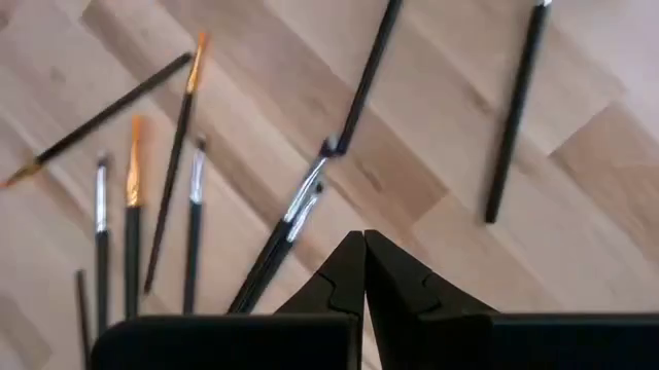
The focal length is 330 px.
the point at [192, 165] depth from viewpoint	20 cm
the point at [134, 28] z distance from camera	20 cm
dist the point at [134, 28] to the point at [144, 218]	12 cm
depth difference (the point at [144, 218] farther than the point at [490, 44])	5 cm
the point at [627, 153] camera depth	15 cm
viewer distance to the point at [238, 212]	20 cm
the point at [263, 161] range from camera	19 cm
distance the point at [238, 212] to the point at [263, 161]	3 cm
